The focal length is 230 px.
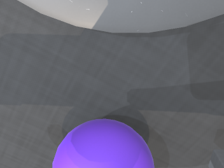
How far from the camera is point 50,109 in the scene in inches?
5.82

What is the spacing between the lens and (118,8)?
0.102 metres

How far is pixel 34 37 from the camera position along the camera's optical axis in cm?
12.5

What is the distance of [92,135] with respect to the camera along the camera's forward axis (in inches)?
4.52

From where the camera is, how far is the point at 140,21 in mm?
103

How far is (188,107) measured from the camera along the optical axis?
143 mm

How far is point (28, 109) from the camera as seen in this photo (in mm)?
148

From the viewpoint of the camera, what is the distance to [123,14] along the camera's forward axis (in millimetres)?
103

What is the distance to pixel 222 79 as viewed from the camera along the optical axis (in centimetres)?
13.3

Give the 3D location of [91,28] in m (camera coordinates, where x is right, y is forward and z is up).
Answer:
(-0.009, 0.104, 0.025)
